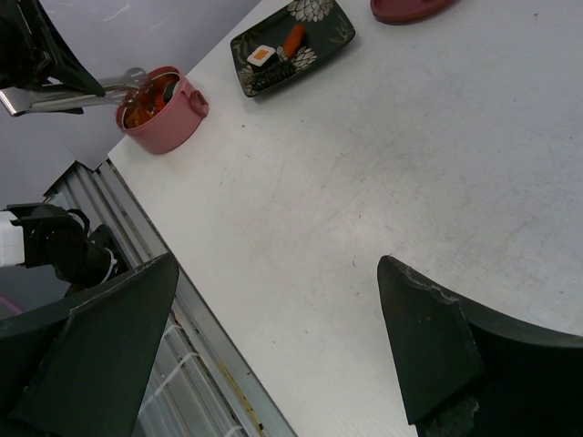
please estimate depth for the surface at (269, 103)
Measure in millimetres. 567 mm
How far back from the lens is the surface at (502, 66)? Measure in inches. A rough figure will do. 16 in
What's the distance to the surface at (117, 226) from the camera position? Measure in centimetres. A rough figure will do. 60 cm
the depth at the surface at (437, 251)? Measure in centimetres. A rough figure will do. 35 cm
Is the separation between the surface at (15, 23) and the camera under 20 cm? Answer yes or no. no
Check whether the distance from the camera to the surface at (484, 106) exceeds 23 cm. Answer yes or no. yes
